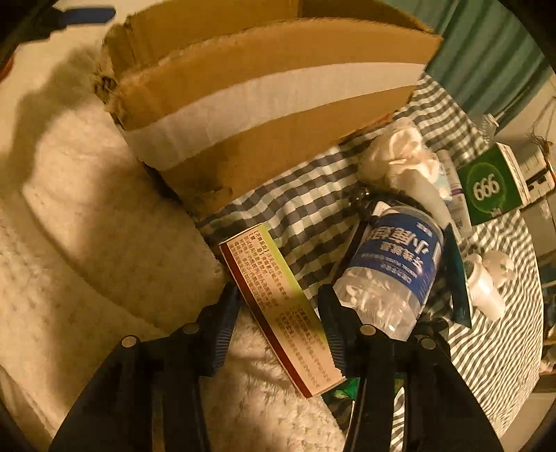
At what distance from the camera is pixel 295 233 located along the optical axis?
182 millimetres

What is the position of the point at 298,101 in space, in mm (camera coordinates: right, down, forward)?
(11, -73, 102)

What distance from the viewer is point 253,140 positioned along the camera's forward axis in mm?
114

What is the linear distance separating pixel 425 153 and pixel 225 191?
0.175m

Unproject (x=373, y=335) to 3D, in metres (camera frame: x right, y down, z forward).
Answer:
(0.037, 0.040, 0.071)

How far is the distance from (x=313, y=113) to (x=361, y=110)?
0.200 ft

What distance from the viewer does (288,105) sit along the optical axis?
10.1 cm

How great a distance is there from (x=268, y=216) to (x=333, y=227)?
0.058 meters

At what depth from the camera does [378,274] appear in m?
0.117

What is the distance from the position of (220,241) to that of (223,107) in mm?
116

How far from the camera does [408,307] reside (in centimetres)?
10.5

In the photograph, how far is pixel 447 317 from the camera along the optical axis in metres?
0.161

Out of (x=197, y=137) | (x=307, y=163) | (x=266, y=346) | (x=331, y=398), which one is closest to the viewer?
(x=197, y=137)

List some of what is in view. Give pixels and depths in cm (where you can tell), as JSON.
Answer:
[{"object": "white bottle", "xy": [487, 292]}, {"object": "blanket", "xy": [104, 261]}, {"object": "crumpled white wad", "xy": [399, 156], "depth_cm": 15.2}, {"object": "green carton", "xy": [490, 187]}, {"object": "clear bottle", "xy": [392, 267]}, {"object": "cloth", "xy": [312, 201], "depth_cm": 19.2}]

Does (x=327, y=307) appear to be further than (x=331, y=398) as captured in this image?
No

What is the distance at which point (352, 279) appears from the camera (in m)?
0.124

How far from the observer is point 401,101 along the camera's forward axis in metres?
0.173

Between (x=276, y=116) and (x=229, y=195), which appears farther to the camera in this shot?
(x=229, y=195)
